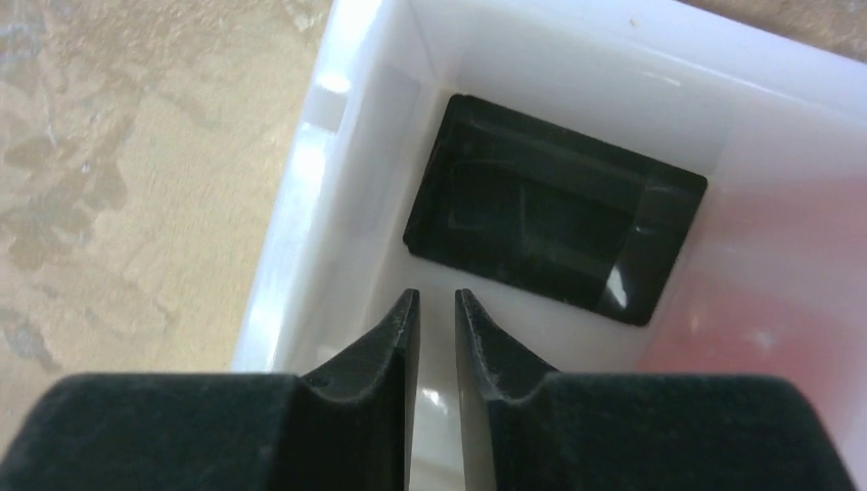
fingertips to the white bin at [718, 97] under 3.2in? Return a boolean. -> False
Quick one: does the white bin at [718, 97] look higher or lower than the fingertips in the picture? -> Higher
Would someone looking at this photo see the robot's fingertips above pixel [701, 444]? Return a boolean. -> True
